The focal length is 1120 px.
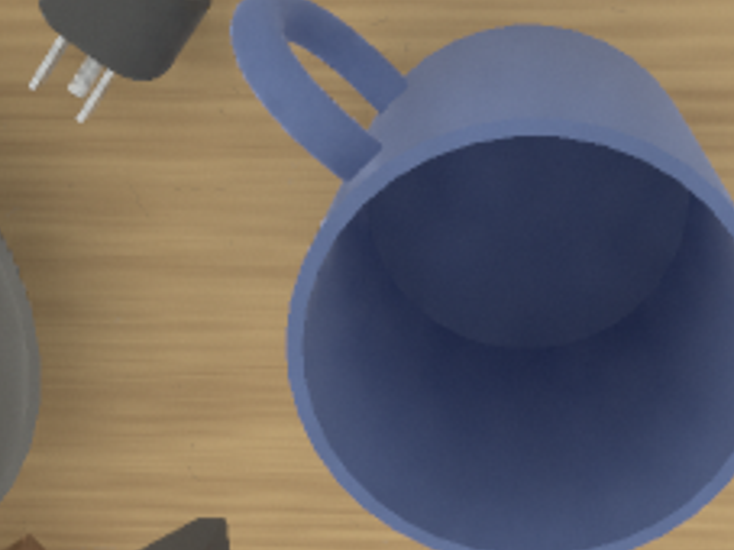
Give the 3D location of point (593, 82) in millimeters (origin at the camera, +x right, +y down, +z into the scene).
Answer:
(44, -37, 216)

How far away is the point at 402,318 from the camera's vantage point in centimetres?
28.7

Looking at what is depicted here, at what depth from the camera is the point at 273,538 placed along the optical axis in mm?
338

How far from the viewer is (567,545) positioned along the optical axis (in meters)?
0.215

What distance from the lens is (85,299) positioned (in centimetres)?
31.6

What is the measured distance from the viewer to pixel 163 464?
1.092 ft

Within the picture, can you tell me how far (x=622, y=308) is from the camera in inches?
11.57

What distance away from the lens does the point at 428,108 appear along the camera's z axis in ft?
0.698

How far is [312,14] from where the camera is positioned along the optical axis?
0.795 ft
